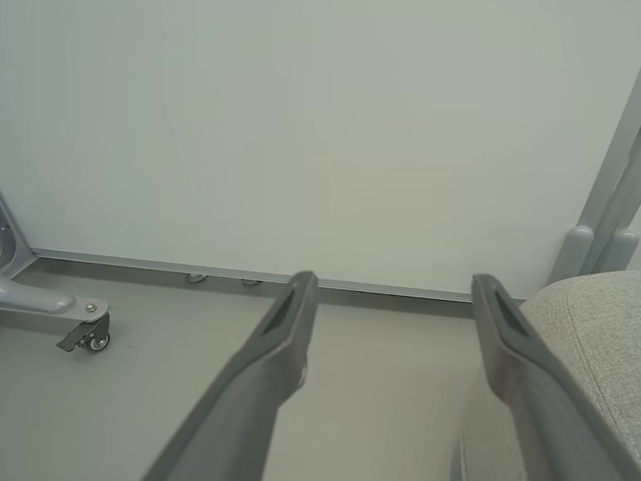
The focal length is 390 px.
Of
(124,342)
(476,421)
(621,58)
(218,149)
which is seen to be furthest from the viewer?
(124,342)

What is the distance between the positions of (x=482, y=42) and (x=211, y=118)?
36.3 centimetres

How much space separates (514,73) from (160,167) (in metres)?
0.51

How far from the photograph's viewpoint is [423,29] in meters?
0.44

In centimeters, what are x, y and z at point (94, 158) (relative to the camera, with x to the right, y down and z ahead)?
(-33.8, -12.3, 63.8)

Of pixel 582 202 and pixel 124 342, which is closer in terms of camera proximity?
pixel 582 202

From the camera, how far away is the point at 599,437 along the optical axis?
0.06 m

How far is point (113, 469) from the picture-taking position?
1.703 feet

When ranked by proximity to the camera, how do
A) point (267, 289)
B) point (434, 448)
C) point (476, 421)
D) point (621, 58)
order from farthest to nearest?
point (267, 289)
point (434, 448)
point (621, 58)
point (476, 421)

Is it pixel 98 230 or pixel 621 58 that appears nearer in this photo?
pixel 621 58

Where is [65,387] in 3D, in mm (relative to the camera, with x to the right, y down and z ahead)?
(-379, 221, 626)

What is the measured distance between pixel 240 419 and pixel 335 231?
0.56 metres

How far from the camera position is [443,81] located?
1.521 feet

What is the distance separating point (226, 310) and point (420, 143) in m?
0.46

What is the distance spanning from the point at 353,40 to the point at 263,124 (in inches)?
6.43

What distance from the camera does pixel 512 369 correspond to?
75mm

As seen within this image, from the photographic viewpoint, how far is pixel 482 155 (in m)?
0.50

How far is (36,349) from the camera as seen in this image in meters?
0.69

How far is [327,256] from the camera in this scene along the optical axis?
65.5cm

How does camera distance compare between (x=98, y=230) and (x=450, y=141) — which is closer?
(x=450, y=141)

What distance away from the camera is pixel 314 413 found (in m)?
0.56

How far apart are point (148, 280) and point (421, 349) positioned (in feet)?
1.81

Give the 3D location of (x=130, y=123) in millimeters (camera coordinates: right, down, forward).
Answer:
(-264, -164, 591)
